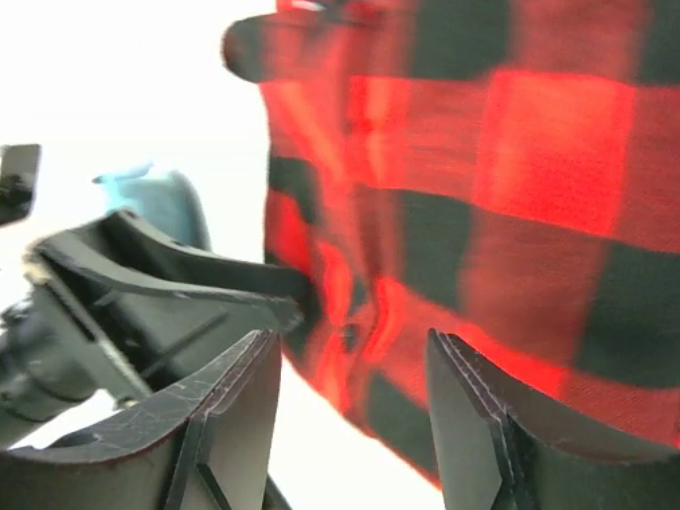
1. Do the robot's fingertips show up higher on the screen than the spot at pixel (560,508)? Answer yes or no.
Yes.
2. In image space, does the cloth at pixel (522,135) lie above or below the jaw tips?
Above.
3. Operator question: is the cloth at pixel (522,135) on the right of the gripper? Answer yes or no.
Yes.
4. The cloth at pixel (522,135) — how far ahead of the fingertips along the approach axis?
About 4.8 cm.
